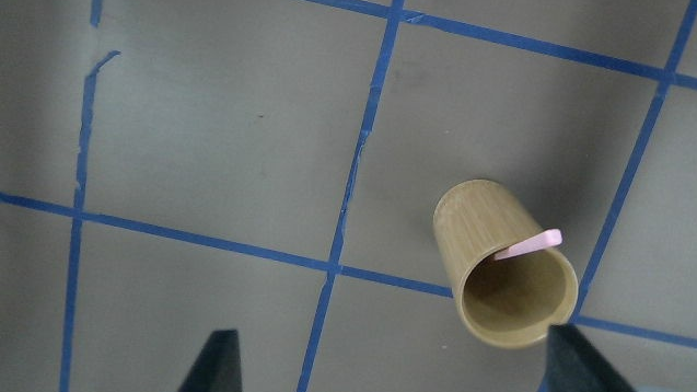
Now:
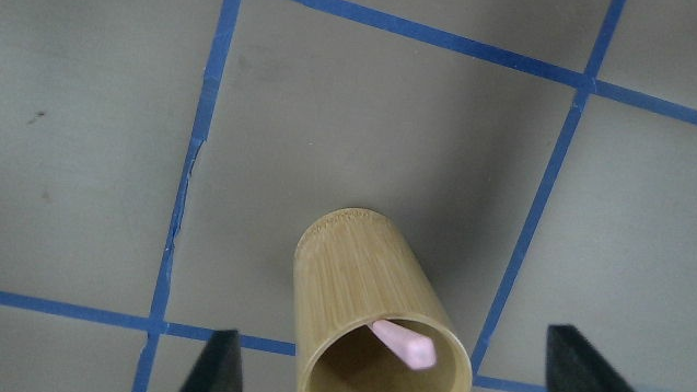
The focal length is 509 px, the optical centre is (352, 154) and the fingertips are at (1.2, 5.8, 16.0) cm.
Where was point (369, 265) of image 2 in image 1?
[499, 214]
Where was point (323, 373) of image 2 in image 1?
[468, 292]
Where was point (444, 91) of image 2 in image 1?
[550, 88]
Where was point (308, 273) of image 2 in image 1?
[451, 222]
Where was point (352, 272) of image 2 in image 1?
[488, 218]
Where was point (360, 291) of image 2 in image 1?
[496, 229]
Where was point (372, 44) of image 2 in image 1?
[493, 55]
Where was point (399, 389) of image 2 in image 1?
[522, 304]
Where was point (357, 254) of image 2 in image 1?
[489, 208]
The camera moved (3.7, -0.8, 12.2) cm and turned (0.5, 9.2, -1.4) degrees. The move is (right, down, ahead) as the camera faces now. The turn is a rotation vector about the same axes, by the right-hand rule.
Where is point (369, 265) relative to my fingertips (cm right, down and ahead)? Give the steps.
In image 1: (499, 214)
Lens distortion: small
With the camera's turn undone = (499, 214) rotated by (-0.5, -9.2, 1.4) degrees = (412, 219)
Shift in y = 219 - 265 = -46 px
Pixels from centre = 219 - 154 = 65 px
Depth = (focal length * move down - pixels from centre * move ahead) / shift = (509 * (-0.8) - 65 * 12.2) / (-46) = (-407.2 - 793) / (-46) = -1200.2 / (-46) = 26.1 cm
Right of the camera = (x - centre x) * depth / focal length = (369 - 352) * 26.1 / 509 = 0.9 cm
Down from the camera = (y - centre y) * depth / focal length = (265 - 154) * 26.1 / 509 = 5.7 cm
Offset = (right, down, depth) - fingertips = (0.9, 5.7, 26.1) - (1.2, 5.8, 16.0) = (-0.3, -0.1, 10.1) cm
Would closing now pinch that exact spot? no
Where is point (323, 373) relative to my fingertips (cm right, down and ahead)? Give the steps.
In image 1: (468, 292)
Lens distortion: small
With the camera's turn undone = (468, 292) rotated by (-0.5, -9.2, 1.4) degrees = (381, 295)
Shift in y = 295 - 373 = -78 px
Pixels from centre = 295 - 154 = 141 px
Depth = (focal length * move down - pixels from centre * move ahead) / shift = (509 * (-0.8) - 141 * 12.2) / (-78) = (-407.2 - 1720.2) / (-78) = -2127.4 / (-78) = 27.3 cm
Right of the camera = (x - centre x) * depth / focal length = (323 - 352) * 27.3 / 509 = -1.6 cm
Down from the camera = (y - centre y) * depth / focal length = (373 - 154) * 27.3 / 509 = 11.7 cm
Offset = (right, down, depth) - fingertips = (-1.6, 11.7, 27.3) - (1.2, 5.8, 16.0) = (-2.8, 5.9, 11.3) cm
Would closing now pinch that exact spot? no
